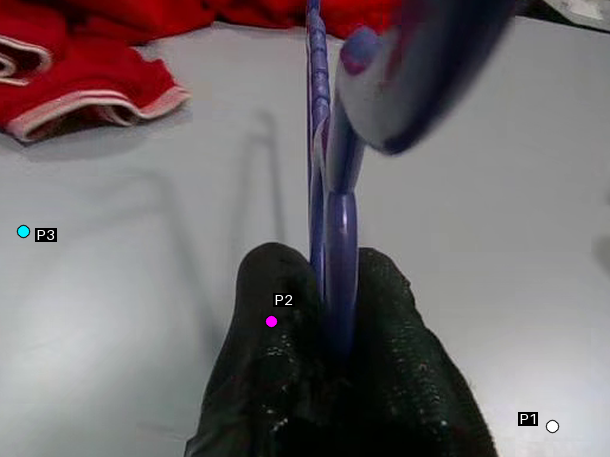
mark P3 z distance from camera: 8.3 inches
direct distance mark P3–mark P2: 7.4 inches
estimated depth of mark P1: 7.5 inches
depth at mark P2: 2.6 inches
